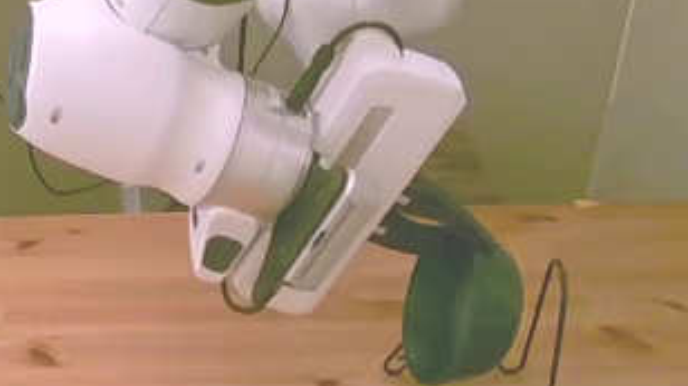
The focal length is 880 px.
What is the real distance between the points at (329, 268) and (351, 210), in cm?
5.0
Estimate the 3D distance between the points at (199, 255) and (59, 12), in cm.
17.6
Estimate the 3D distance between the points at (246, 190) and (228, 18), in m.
0.100
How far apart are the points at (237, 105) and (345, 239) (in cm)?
12.9
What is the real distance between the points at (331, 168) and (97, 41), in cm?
16.4
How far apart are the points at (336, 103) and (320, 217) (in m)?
0.083
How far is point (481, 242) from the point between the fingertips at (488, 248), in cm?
2.3
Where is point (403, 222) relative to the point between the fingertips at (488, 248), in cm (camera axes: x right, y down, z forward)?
-6.8, -1.7, -3.7
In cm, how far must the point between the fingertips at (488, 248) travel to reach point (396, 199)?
9.5
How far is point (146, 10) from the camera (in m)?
0.505
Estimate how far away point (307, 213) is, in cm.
57.0
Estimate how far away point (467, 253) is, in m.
0.610
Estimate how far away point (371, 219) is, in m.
0.575
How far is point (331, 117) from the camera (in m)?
0.521
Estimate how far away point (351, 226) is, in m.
0.577
